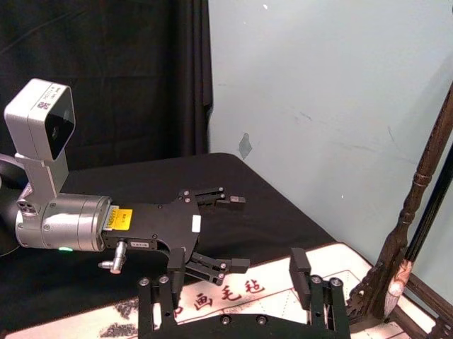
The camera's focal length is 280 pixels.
Not the length, the width: how wide is the yellow sticker at (122, 218)? Give it in centimeters.
~2.2 centimeters.

Give the depth of the yellow sticker at (122, 218) relative to the camera. Give it in centimeters.
~29.1 centimeters.

